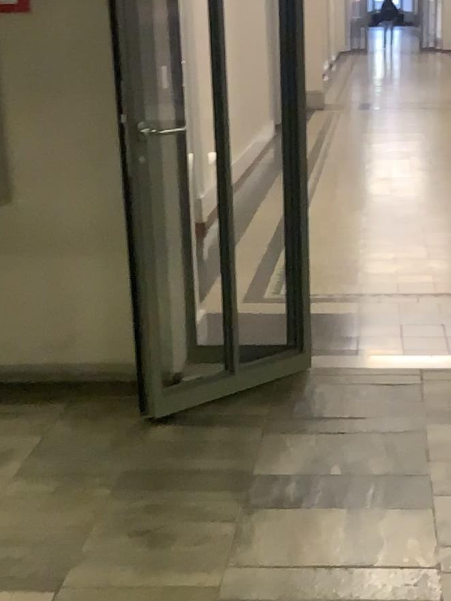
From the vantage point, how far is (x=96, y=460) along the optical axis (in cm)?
372

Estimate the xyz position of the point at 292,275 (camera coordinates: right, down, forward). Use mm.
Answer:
(271, -103, 4437)

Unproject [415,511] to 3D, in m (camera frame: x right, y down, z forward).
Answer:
(0.57, 0.63, 3.22)

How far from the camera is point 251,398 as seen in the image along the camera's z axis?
13.7 feet

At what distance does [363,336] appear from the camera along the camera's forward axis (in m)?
4.77

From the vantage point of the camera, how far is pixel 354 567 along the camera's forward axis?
292cm

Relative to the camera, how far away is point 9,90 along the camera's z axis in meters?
4.25

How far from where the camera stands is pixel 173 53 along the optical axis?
463 centimetres

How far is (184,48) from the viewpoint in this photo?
181 inches

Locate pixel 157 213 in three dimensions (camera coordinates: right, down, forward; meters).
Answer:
(-0.26, -0.34, 4.36)

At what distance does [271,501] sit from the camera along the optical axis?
3.34 metres

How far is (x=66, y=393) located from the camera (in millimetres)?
4407
